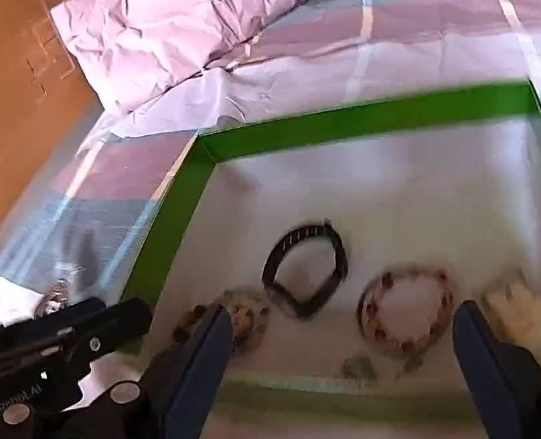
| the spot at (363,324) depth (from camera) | 25.5 cm |
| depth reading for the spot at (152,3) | 62.6 cm |
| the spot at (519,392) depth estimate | 6.8 cm |
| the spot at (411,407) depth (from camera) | 17.5 cm |
